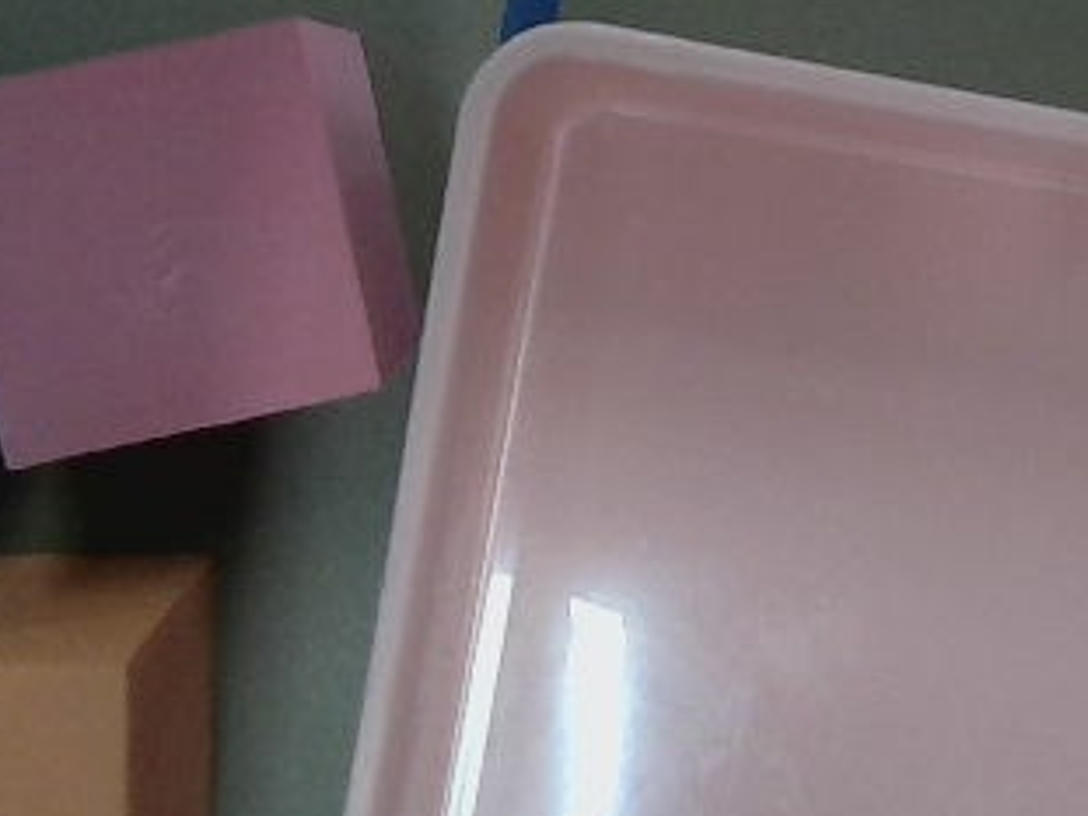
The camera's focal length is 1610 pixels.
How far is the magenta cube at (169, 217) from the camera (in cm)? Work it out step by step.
Actual size: about 5.9 cm
Edges: (135, 53), (214, 427)
Size in the image = sqrt((214 - 135)^2 + (427 - 53)^2) = 382 px
Depth = focal length * actual size / size in the image = 1610 * 5.9 / 382 = 24.9 cm
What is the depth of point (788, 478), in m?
0.319
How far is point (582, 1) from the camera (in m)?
0.308
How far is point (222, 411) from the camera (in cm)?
25.3
